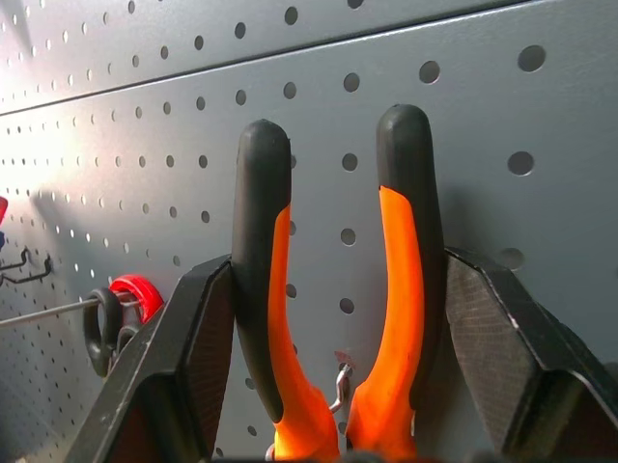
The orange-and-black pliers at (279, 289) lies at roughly 8.8 centimetres from the camera.
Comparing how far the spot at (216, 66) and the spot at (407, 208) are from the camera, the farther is the spot at (216, 66).
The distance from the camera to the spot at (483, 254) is 10.0 centimetres.
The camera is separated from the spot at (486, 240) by 9.9 centimetres.
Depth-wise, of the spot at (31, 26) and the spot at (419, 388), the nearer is the spot at (419, 388).
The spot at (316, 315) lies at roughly 13.8 centimetres from the camera.
